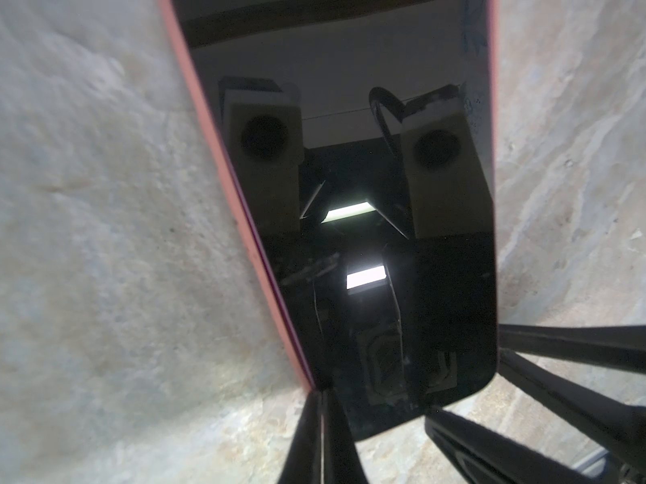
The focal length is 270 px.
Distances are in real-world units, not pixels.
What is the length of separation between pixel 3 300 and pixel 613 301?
262 millimetres

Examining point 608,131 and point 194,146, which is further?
point 608,131

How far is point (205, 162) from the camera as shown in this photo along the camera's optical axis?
71mm

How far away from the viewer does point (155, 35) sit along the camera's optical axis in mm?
61

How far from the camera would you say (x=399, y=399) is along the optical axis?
10.3 centimetres

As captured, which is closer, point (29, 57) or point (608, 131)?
point (29, 57)

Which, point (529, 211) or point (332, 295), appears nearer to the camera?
point (332, 295)

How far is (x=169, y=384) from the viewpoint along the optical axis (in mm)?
86

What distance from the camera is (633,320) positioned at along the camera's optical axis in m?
0.170

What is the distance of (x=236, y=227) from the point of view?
0.258ft

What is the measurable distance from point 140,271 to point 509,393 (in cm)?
18.8

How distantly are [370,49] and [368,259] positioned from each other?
0.183ft

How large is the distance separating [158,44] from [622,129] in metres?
0.173

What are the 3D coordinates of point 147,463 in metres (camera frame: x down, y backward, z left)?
(0.072, -0.092, 0.061)

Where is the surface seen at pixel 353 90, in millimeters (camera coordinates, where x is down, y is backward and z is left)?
(-39, -75, -8)

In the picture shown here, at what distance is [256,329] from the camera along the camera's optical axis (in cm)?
9.0

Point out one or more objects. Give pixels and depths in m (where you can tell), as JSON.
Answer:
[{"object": "pink case", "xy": [212, 125]}, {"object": "table", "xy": [66, 210], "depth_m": 0.065}, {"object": "phone", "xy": [359, 125], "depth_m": 0.079}]

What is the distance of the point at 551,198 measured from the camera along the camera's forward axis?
115mm
